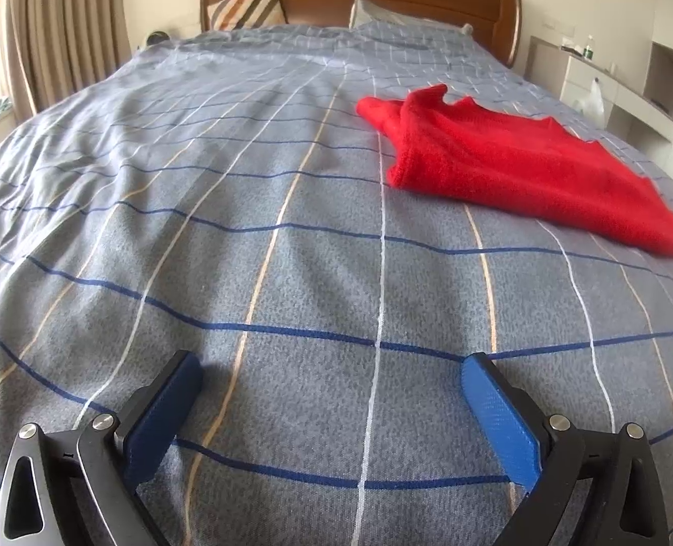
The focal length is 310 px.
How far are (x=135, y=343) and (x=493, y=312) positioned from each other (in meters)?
0.132

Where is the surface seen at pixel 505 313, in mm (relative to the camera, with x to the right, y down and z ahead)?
(66, 16, 109)

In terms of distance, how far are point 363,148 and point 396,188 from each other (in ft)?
0.215

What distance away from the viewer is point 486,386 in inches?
3.05

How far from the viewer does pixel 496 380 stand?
77 mm

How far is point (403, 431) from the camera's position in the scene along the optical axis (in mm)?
78

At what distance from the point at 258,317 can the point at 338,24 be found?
5.679ft

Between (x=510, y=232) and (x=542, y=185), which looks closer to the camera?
(x=510, y=232)

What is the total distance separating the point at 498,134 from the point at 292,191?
24.5 centimetres

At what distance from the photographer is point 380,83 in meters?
0.402

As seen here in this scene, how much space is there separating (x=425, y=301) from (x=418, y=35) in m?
1.449

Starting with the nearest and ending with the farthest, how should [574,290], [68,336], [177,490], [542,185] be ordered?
[177,490], [68,336], [574,290], [542,185]

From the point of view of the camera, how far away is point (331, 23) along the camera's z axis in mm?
1245

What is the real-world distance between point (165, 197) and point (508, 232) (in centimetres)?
18.6

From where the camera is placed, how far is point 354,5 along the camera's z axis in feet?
3.575

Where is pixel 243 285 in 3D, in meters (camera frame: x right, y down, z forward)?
(-0.035, 0.005, 0.114)

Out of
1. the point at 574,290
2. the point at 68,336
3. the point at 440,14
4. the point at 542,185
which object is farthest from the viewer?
the point at 440,14

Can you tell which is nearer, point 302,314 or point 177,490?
point 177,490

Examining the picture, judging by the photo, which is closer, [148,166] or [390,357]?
[390,357]

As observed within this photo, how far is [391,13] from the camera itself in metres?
1.125

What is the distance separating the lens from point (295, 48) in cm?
82.3

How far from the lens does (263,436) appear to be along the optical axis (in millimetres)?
76

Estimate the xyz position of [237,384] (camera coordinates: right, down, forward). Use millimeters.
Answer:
(-30, 34, 87)
